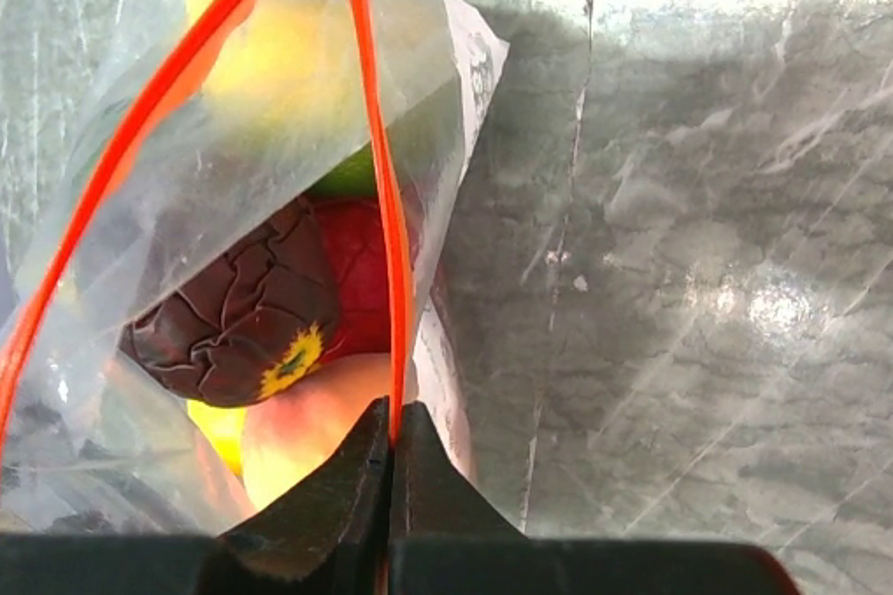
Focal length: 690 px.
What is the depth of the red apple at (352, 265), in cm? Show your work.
Real size ≈ 4.9 cm
Edge pixels: (351, 198), (354, 353)
Size in pixels = √((354 − 351)² + (353 − 198)²) = 155 px
Depth = focal length × real size ÷ size in pixels = 690 × 4.9 ÷ 155 = 21.8 cm
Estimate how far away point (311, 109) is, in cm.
18.2
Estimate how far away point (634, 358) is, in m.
0.224
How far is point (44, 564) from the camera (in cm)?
3.3
